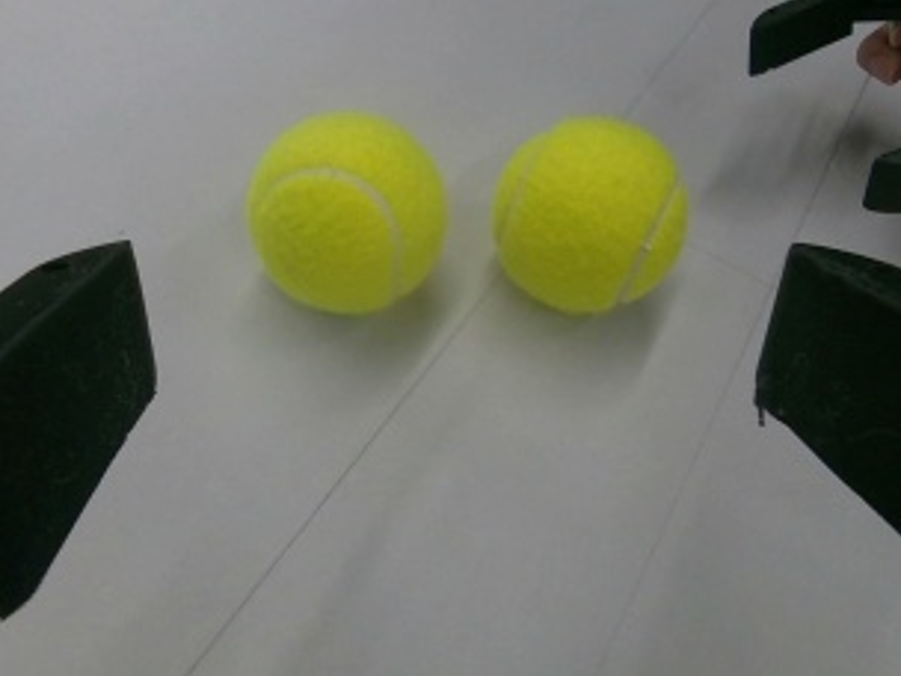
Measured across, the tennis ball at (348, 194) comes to 63 millimetres.
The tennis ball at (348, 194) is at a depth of 188 millimetres.
